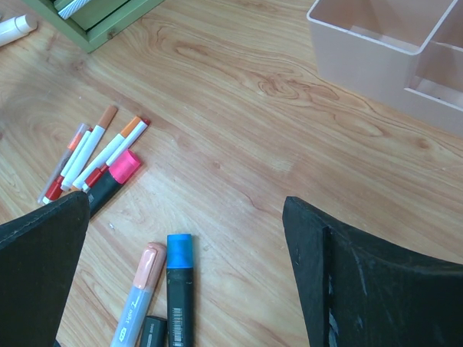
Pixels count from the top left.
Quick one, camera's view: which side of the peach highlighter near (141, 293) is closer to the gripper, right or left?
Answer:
Right
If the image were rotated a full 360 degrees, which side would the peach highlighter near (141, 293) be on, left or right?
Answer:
Left
